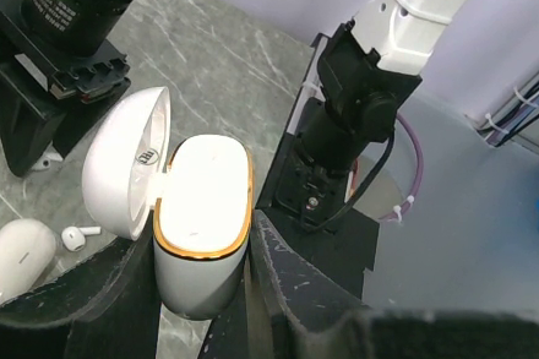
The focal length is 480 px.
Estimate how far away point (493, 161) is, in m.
0.677
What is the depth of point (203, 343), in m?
0.342
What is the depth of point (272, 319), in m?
0.069
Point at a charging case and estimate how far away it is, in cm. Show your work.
Location: (199, 194)
Opposite edges: (110, 113), (242, 270)
Size in the image = √((242 − 110)² + (270 − 113)²) = 205 px
Physical size ≈ 4.9 cm
Depth = focal length × physical size / size in the image = 480 × 4.9 / 205 = 11.5 cm
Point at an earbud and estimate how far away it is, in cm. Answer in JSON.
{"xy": [74, 237], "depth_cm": 35.0}
